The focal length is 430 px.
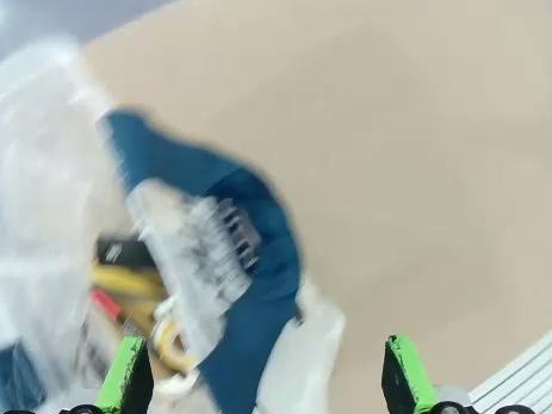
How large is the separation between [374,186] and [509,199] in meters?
0.182

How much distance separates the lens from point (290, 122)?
1.602ft

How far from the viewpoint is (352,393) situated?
1.512 feet

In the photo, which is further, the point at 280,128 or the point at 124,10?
the point at 124,10

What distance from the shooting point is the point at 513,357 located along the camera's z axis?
473mm

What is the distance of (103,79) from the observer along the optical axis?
48.0cm

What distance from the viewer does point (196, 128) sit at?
1.582 ft

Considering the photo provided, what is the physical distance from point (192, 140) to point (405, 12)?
0.319 metres

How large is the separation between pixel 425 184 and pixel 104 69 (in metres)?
0.411

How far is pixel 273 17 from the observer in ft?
1.635

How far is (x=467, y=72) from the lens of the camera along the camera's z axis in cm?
50.2

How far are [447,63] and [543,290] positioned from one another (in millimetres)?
321

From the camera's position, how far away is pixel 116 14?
1316 millimetres

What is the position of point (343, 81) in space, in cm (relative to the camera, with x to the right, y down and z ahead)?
(8.0, -15.0, 49.5)

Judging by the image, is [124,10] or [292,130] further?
[124,10]

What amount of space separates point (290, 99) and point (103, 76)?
229 millimetres

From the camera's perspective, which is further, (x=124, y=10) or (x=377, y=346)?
(x=124, y=10)

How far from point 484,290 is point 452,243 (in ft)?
0.243

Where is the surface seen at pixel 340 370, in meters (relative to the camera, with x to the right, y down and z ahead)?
(0.074, 0.186, 0.464)

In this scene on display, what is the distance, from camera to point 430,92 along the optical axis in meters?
0.498

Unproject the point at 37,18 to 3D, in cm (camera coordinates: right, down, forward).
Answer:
(-86.7, -69.6, 130.2)
